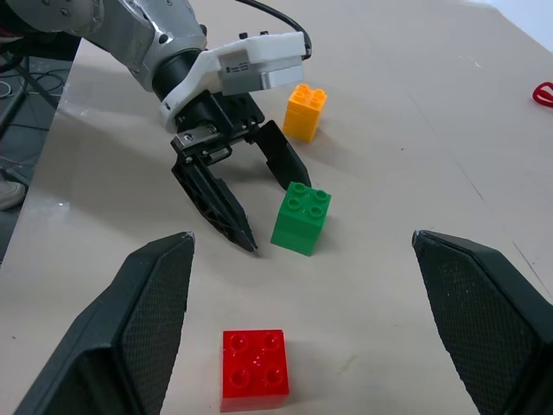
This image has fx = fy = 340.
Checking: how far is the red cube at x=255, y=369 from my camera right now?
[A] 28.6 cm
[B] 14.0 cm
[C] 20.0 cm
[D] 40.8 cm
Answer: B
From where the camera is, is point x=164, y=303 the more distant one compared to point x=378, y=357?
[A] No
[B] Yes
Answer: A
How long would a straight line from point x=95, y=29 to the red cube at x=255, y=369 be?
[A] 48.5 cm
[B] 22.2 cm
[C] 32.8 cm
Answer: B
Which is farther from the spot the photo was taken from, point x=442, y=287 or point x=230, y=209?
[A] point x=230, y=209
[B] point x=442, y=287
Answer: A
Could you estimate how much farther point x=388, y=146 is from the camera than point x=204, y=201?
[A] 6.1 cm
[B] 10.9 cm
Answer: B
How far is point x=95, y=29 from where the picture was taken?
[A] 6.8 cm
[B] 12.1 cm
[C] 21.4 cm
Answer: C
